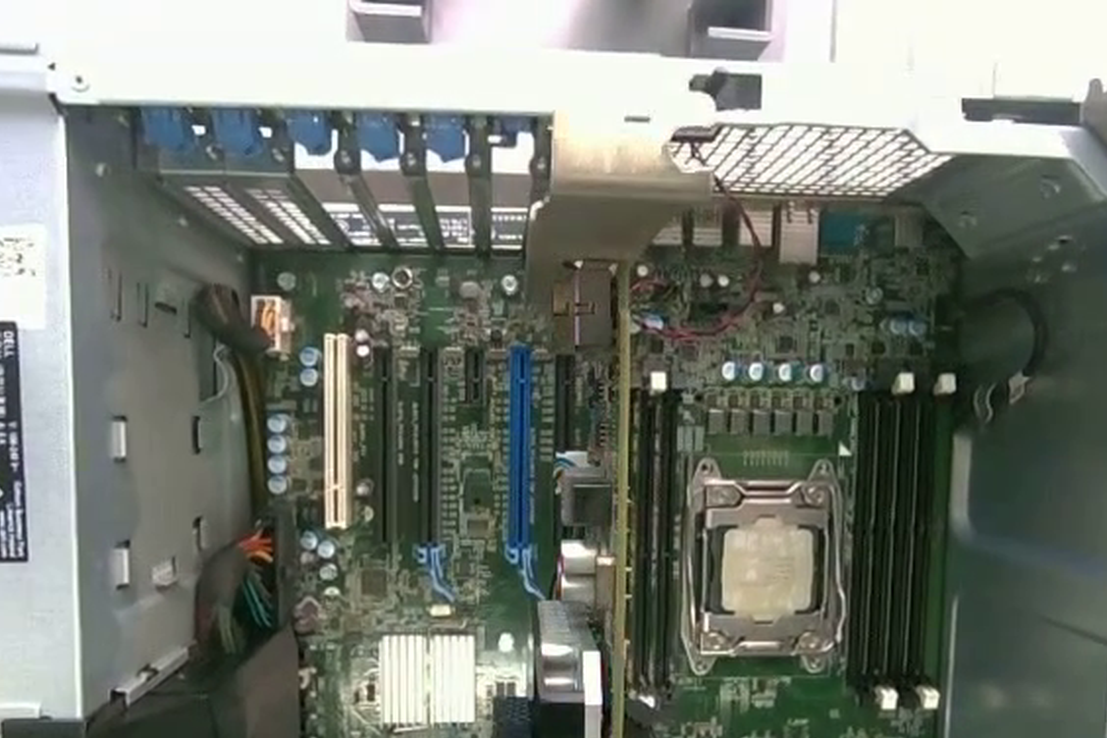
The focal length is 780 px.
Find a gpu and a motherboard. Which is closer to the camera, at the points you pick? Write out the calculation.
Gpu: pixel (576, 733), depth ≈ 12.2 cm
Motherboard: pixel (430, 678), depth ≈ 35.9 cm
Compare the depths: 12.2 < 35.9
Closer: gpu
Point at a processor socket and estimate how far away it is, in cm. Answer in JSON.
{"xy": [768, 570], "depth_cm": 36.0}
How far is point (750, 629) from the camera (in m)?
0.364
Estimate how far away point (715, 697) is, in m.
0.370
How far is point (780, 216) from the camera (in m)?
0.327
